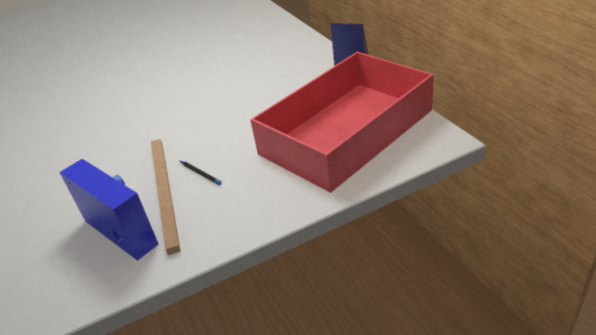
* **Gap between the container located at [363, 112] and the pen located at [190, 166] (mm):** 81
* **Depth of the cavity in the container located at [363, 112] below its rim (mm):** 64
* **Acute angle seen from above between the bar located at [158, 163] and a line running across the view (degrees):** 73
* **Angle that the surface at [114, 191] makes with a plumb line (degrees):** 90
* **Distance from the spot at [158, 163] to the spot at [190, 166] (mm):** 52
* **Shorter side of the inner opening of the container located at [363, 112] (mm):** 148
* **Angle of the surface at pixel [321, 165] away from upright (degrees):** 0
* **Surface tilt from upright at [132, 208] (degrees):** 0
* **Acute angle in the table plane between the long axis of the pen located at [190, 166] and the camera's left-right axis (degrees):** 42
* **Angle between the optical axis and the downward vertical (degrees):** 52
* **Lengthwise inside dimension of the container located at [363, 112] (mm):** 249
